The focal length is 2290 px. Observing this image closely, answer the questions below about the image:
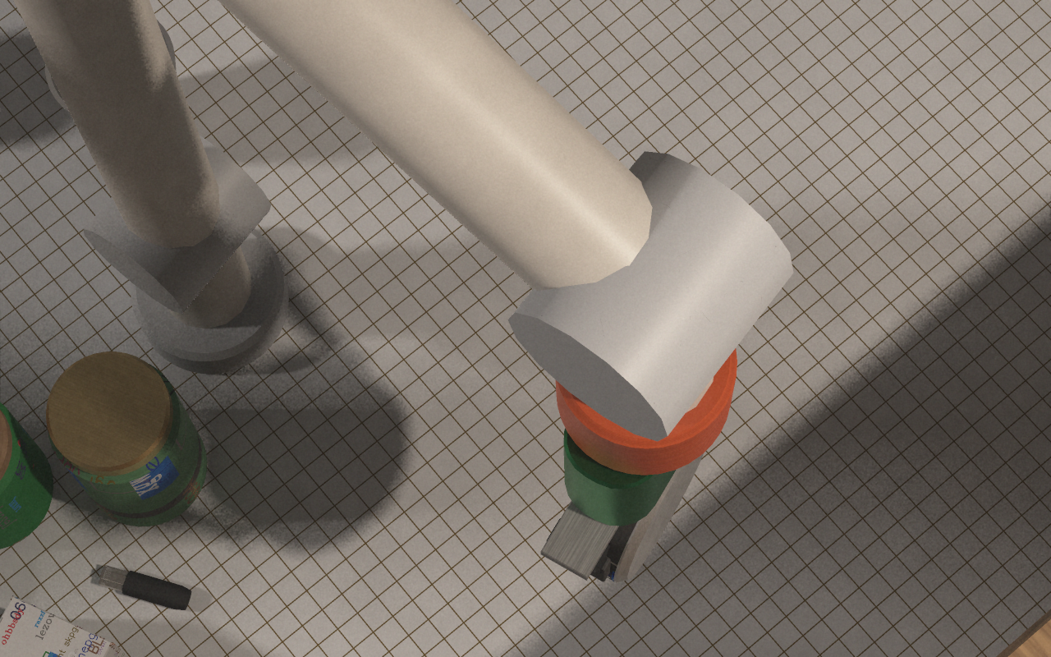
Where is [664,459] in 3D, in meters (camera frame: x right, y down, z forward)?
(0.054, 0.051, 0.895)

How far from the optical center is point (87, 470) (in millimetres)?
1244

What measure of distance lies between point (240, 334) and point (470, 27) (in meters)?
0.619

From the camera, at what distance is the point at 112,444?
1.242 meters

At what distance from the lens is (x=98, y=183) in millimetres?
1431

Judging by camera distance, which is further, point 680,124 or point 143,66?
point 680,124

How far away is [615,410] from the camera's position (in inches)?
32.42

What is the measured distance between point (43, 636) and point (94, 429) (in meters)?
0.123

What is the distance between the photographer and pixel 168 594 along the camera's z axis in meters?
1.343

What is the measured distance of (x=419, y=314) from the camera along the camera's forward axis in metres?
1.406

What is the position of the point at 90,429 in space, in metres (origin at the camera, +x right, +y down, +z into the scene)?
(-0.236, 0.055, 1.245)

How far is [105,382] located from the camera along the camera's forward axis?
1.253m

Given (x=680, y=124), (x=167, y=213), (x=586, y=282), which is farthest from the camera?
(x=680, y=124)

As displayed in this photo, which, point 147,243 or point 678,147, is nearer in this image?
point 147,243

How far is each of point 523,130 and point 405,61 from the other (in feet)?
0.155

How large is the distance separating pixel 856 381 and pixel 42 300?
1.646 feet

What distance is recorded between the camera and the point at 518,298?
1.408 metres

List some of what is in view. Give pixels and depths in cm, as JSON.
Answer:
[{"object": "jar", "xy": [126, 438], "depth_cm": 124.3}]
